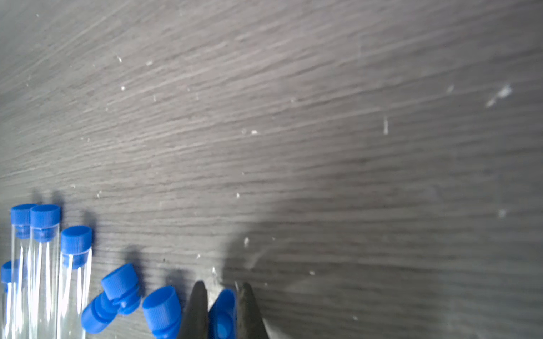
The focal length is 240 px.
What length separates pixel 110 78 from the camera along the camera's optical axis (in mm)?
115

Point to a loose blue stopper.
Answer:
(223, 318)

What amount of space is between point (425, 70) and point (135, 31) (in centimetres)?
12.1

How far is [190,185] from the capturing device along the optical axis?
10.6 centimetres

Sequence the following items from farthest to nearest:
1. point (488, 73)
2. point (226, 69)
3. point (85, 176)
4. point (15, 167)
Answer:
point (15, 167)
point (85, 176)
point (226, 69)
point (488, 73)

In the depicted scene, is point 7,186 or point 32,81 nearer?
point 32,81

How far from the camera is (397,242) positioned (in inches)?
3.29

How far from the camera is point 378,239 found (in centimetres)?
8.5

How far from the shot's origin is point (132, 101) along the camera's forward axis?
0.11 m

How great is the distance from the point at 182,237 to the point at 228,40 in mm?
85

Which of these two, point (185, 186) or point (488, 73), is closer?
point (488, 73)

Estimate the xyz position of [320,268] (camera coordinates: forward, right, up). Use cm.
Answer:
(9.2, 1.7, -3.3)

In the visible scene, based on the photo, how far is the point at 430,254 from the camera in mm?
81

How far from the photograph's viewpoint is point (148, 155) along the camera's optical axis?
112 millimetres

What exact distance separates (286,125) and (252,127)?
0.01 meters

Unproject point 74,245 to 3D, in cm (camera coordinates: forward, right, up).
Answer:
(12.0, -11.1, -4.0)

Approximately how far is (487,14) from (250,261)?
103mm

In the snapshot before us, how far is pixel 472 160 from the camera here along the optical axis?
76 mm
